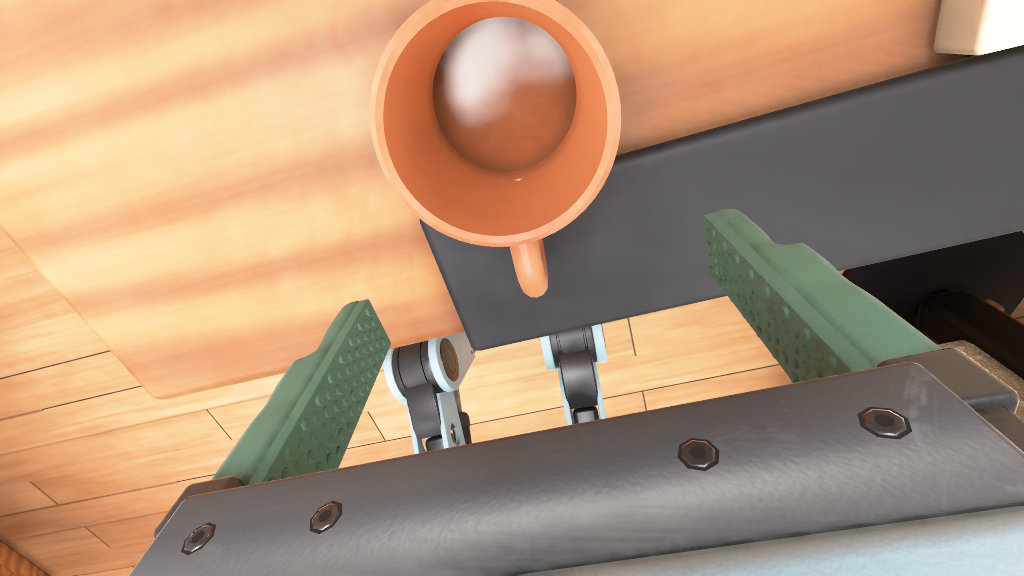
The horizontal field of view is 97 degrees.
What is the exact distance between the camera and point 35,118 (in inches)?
8.60

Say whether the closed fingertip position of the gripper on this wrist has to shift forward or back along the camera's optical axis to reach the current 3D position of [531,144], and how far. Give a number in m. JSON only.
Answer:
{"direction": "forward", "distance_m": 0.060}

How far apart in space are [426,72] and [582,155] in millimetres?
71

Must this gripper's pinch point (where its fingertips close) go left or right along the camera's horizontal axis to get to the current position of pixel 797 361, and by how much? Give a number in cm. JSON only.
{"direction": "right", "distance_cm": 5.3}

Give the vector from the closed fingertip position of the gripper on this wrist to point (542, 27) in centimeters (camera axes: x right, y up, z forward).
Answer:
(0.5, 10.2, 2.9)

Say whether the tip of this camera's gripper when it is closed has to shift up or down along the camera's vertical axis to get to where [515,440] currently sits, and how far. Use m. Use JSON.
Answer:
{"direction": "down", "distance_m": 0.023}

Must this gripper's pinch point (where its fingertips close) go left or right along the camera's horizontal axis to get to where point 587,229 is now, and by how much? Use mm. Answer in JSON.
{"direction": "right", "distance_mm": 30}

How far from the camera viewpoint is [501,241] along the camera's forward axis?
15.6 centimetres

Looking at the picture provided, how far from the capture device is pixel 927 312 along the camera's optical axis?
1034 millimetres

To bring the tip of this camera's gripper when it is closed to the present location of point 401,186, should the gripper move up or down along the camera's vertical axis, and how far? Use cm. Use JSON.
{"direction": "up", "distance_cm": 3.2}

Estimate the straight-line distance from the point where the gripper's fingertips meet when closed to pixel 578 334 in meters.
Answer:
0.48

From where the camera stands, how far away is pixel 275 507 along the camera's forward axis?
68 mm

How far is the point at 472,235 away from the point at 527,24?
3.90 inches

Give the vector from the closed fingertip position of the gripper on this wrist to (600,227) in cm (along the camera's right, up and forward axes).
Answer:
(3.7, 2.9, 7.4)

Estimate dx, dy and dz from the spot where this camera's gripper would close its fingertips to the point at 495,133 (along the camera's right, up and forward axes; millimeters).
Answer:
(-15, 70, 58)

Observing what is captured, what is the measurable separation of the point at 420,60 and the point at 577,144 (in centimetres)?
6.6

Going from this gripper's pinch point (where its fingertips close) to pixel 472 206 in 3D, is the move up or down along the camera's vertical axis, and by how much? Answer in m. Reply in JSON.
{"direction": "up", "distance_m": 0.030}

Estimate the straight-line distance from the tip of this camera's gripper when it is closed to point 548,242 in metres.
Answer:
0.08

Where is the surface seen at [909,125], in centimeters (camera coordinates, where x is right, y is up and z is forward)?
(17.4, 7.1, 20.0)

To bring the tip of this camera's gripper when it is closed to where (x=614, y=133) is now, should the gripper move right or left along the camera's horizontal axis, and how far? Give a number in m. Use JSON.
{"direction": "right", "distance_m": 0.024}
